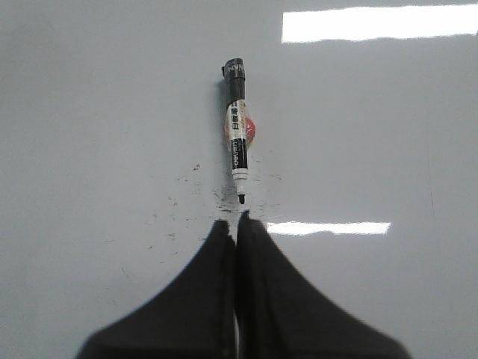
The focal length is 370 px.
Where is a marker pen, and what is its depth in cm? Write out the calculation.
Position in the image: (233, 70)
Endpoints: (232, 59), (239, 200)
Size in the image = √((239 - 232)² + (200 - 59)²) = 141 px
Actual size ≈ 13.1 cm
Depth = focal length · actual size / size in the image = 370 · 13.1 / 141 = 34.4 cm
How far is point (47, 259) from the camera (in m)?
0.332
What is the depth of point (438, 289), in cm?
32.4
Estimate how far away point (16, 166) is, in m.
0.352
